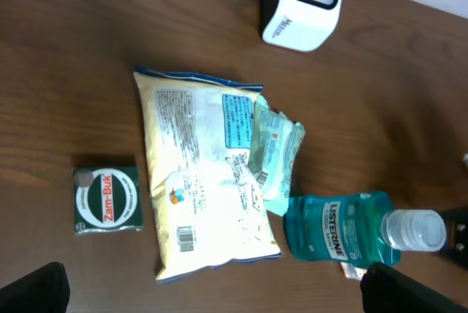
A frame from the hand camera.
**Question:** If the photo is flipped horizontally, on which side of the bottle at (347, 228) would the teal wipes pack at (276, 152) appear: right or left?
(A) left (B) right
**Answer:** (B)

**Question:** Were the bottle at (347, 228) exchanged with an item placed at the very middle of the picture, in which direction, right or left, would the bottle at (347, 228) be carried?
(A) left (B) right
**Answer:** (A)

